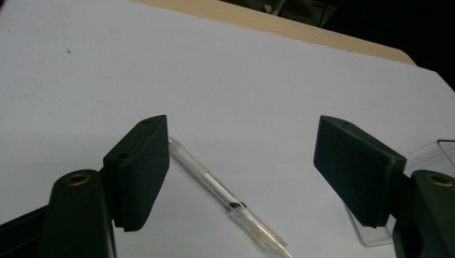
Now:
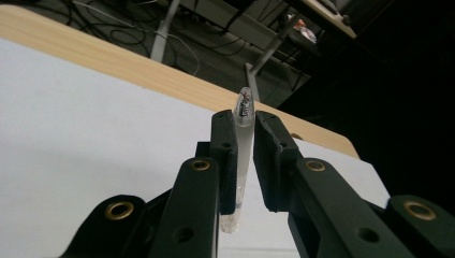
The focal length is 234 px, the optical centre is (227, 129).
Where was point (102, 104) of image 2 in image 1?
[169, 35]
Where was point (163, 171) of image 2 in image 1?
[243, 89]
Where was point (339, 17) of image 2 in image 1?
out of view
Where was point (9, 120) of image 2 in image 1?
[100, 56]
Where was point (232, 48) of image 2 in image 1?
out of view
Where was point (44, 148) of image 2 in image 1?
[137, 77]
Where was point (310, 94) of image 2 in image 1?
[343, 22]
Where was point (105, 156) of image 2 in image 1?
[189, 79]
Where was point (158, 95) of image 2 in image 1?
[214, 22]
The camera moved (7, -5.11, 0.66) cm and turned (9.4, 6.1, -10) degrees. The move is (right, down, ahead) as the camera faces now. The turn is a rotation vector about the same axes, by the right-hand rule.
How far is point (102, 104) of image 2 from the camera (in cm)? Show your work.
Same point in image 1: (169, 35)
Lens distortion: small
Corrected for the turn = (169, 35) rotated by (-9.4, -6.1, 10) degrees = (159, 65)
Parallax in x = 159 - 102 = 57 px
Pixels from centre = 159 - 227 = -68 px
Depth = (focal length * move right - pixels from centre * move ahead) / parallax = (234 * 7 - (-68) * 0.66) / 57 = (1638 - (-44.88)) / 57 = 1682.88 / 57 = 29.5 cm
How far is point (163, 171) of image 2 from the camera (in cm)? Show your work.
Same point in image 1: (243, 89)
Lens distortion: small
Corrected for the turn = (243, 89) rotated by (-9.4, -6.1, 10) degrees = (221, 129)
Parallax in x = 221 - 163 = 58 px
Pixels from centre = 221 - 227 = -6 px
Depth = (focal length * move right - pixels from centre * move ahead) / parallax = (234 * 7 - (-6) * 0.66) / 58 = (1638 - (-3.96)) / 58 = 1641.96 / 58 = 28.3 cm
